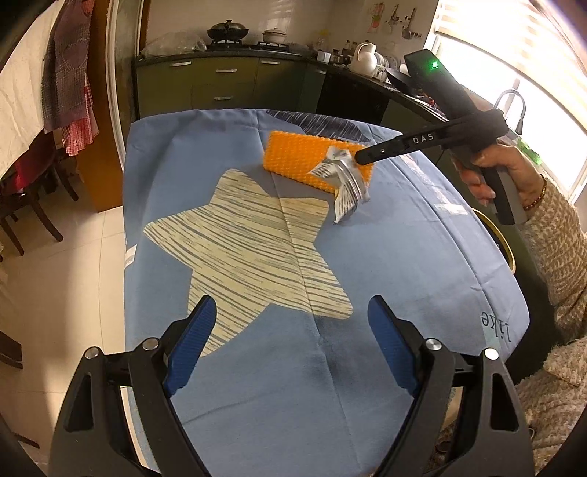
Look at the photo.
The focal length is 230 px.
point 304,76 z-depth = 1446mm.
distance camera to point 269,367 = 147mm.
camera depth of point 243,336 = 158mm.
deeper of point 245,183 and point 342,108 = Point 342,108.
